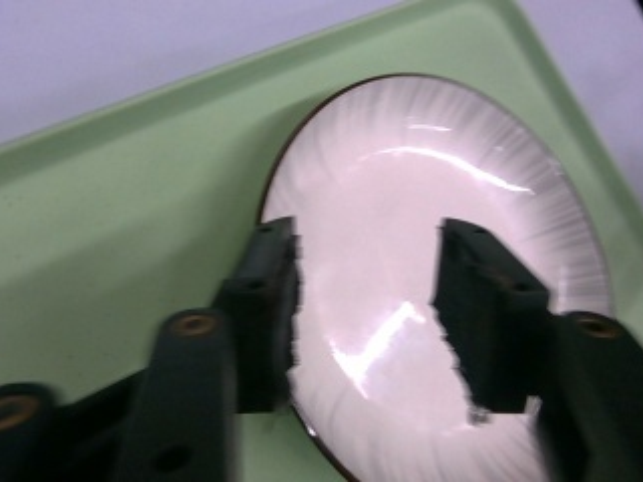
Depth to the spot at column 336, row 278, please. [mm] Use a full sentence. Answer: The distance from the camera to the spot at column 336, row 278 is 178 mm.
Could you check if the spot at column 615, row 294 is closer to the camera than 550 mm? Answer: Yes
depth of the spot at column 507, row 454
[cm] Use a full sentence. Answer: The spot at column 507, row 454 appears at a camera distance of 18.2 cm.
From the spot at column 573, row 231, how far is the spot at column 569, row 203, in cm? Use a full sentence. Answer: distance from the spot at column 573, row 231 to the spot at column 569, row 203 is roughly 1.5 cm
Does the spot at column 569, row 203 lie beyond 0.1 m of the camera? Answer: Yes
